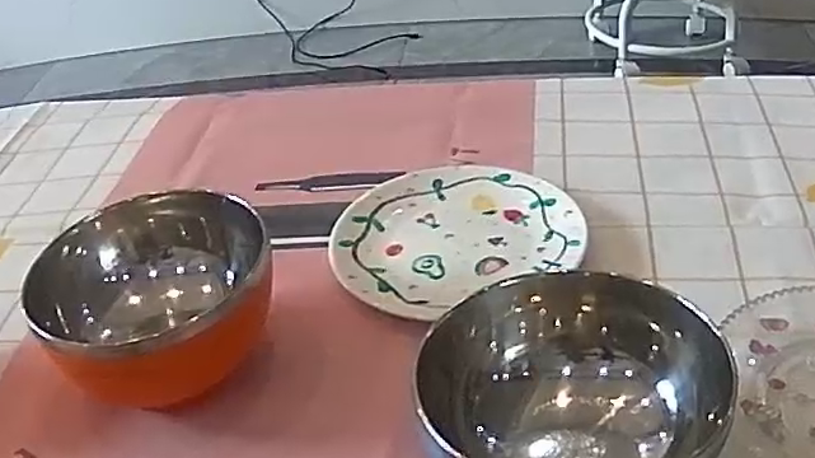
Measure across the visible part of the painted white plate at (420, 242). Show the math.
Actual size ≈ 14.8 cm
Edge pixels: (337, 277), (565, 193)
Apparent size = √((565 − 337)² + (277 − 193)²) = 243 px
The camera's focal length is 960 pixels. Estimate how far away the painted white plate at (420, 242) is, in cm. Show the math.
Distance from the camera = focal length × actual size / apparent size = 960 × 14.8 / 243 = 58.5 cm
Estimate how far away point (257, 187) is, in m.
0.629
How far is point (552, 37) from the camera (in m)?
1.724
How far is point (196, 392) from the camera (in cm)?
45.4
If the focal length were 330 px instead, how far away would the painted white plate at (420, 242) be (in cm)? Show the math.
Distance from the camera = focal length × actual size / apparent size = 330 × 14.8 / 243 = 20.1 cm
